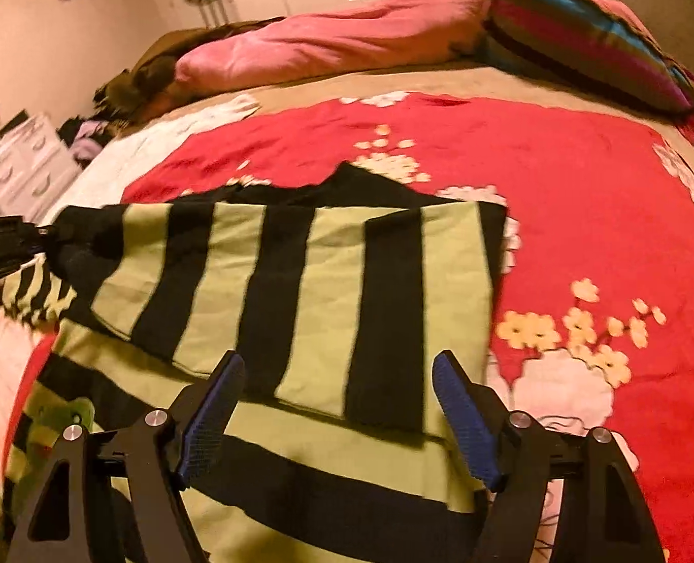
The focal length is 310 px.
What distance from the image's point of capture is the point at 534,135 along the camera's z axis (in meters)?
0.306

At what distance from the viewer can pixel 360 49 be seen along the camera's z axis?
1.831ft

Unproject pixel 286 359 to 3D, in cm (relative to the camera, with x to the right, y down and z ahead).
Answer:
(-3.8, 4.9, 19.0)

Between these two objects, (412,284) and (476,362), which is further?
(412,284)

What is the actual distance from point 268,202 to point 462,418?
10.20 inches

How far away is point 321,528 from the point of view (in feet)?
0.381

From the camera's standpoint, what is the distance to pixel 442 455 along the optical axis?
13.2cm

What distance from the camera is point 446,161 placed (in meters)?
0.299

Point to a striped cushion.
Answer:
(585, 41)

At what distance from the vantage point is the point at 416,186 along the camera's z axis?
0.936 ft

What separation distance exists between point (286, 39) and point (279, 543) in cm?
88.6

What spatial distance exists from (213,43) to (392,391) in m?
1.063

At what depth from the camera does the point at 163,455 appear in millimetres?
59

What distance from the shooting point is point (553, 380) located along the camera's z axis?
0.151 metres

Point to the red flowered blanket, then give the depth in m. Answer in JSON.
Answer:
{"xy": [564, 199], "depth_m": 0.238}

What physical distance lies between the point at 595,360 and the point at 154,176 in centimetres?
53.4

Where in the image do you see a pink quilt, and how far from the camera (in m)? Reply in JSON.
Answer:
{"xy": [326, 41], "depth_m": 0.564}

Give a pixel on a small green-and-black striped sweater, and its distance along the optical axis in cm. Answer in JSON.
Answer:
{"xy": [296, 301], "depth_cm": 21.9}

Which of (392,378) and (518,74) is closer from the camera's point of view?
(392,378)

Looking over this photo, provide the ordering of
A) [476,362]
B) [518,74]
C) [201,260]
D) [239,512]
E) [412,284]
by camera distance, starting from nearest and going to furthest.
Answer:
[239,512] → [476,362] → [412,284] → [201,260] → [518,74]

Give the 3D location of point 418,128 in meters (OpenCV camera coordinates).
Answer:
(0.090, -0.188, 0.346)
